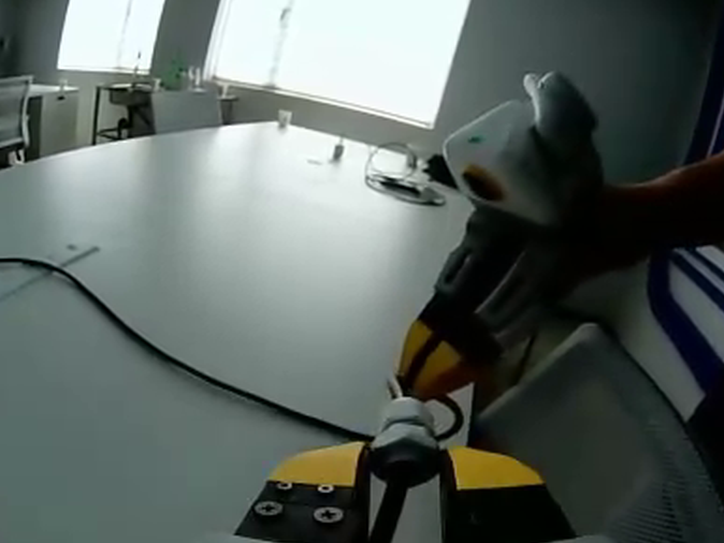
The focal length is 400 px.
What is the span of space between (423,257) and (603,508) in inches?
23.53

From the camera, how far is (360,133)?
8.272ft

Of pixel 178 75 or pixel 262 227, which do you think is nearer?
pixel 262 227

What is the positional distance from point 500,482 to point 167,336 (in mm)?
412

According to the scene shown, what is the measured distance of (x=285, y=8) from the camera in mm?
2374

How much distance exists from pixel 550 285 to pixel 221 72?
3214 mm

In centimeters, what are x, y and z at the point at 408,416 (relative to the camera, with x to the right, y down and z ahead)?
(1.5, 4.8, 12.4)

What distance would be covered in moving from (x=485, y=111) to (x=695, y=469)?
2.365m

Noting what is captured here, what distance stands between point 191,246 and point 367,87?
7.243 feet

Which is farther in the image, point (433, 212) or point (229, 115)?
point (229, 115)

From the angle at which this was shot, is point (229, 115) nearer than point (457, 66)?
No

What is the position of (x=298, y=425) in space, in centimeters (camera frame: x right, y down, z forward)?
(-6.1, 14.2, 34.5)

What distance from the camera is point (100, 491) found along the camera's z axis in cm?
22.0

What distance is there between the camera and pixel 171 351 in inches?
15.26

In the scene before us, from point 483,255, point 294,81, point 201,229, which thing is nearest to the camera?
point 483,255

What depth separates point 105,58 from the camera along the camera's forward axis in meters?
2.935

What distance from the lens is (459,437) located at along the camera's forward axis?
0.364 m

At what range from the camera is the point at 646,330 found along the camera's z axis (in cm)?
168.5

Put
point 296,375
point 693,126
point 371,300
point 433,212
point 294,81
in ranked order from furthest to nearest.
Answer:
point 294,81 > point 693,126 > point 433,212 > point 371,300 > point 296,375

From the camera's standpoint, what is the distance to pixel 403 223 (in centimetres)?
93.8

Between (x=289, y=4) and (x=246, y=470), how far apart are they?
9.745ft

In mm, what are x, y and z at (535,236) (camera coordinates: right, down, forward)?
(97, -20, 207)

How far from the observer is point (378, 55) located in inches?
91.76
